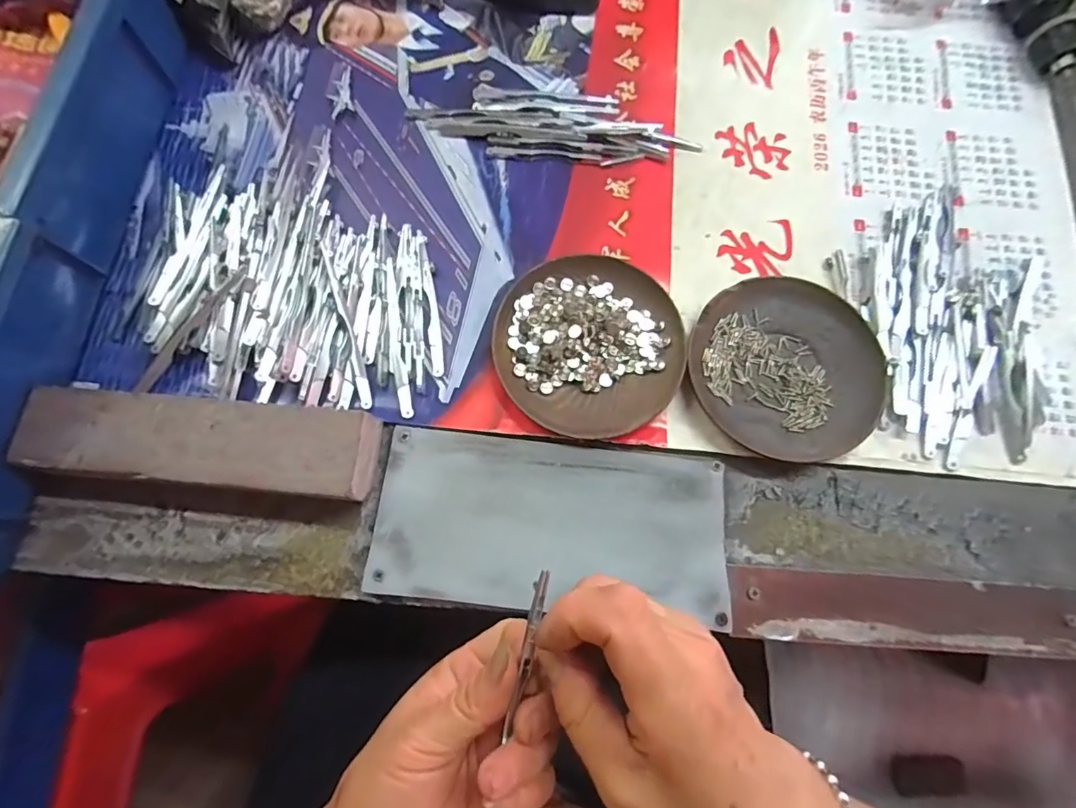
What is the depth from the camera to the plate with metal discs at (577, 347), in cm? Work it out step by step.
Edges: (491, 347), (685, 347)
Physical size parallel to the image plane ≈ 12.1 cm
Size in pixels = 685 - 491 = 194 px
Focal length ≈ 500 px
Depth = focal length * physical size / size in pixels = 500 * 12.1 / 194 = 31.2 cm
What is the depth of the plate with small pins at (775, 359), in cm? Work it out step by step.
Edges: (687, 368), (886, 368)
Physical size parallel to the image plane ≈ 12.4 cm
Size in pixels = 886 - 687 = 199 px
Depth = focal length * physical size / size in pixels = 500 * 12.4 / 199 = 31.2 cm
